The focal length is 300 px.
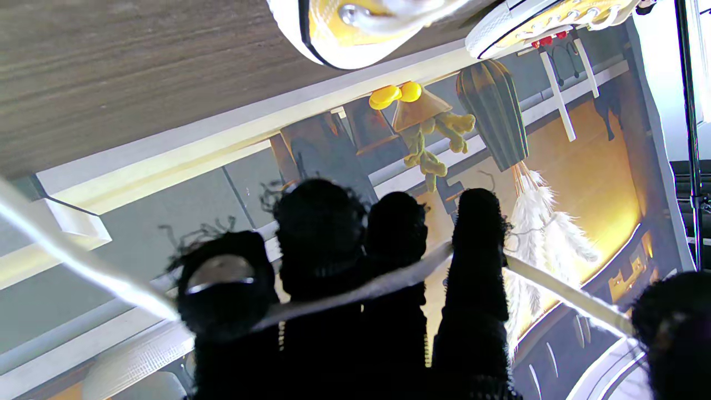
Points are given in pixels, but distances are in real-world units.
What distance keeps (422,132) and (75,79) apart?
398mm

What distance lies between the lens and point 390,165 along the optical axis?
0.44m

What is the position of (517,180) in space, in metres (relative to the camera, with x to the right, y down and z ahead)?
(0.291, -0.044, 0.535)

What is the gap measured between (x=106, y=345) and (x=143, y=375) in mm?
50

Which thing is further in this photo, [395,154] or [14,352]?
[395,154]

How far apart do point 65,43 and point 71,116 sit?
9.5 cm

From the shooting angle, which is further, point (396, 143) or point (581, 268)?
point (581, 268)

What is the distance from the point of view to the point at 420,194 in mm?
462

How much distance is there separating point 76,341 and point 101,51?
318 millimetres

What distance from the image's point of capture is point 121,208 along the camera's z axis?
32.0cm

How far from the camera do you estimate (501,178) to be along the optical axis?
1.710 feet

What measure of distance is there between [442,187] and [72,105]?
0.43 metres

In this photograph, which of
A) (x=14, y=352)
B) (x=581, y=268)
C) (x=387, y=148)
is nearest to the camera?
(x=14, y=352)

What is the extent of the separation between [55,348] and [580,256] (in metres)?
0.82

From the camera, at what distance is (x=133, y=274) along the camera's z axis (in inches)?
12.93

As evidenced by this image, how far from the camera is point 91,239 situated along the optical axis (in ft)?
1.02

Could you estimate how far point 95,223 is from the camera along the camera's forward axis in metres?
0.32

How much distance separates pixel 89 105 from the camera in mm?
179

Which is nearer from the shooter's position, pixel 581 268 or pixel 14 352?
pixel 14 352

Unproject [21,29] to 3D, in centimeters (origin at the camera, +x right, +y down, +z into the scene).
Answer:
(-11.2, -5.9, 9.9)

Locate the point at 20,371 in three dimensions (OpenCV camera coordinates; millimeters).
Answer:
(-319, 160, 282)

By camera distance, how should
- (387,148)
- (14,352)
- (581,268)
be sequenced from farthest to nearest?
(581,268) > (387,148) > (14,352)

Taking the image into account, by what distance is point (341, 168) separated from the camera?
0.42m
